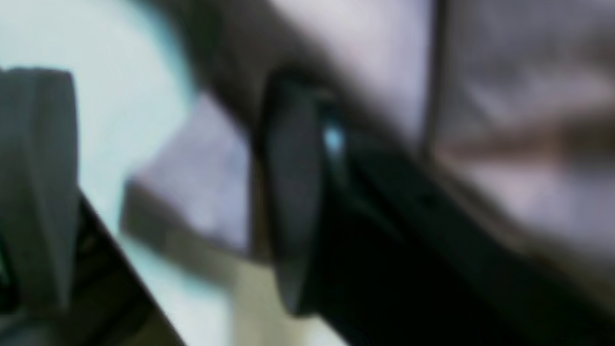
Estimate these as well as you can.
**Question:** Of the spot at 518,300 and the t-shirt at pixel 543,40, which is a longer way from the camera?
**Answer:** the t-shirt at pixel 543,40

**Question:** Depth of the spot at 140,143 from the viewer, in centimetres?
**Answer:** The depth is 13.1 cm.

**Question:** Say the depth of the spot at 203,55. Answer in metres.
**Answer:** I'd estimate 0.131 m.

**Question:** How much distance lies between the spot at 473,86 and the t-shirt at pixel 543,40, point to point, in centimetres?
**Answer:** Best guess: 1.0 cm.

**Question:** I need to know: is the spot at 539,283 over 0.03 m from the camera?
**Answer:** Yes

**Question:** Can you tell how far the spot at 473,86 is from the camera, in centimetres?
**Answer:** It's roughly 9.1 cm from the lens.

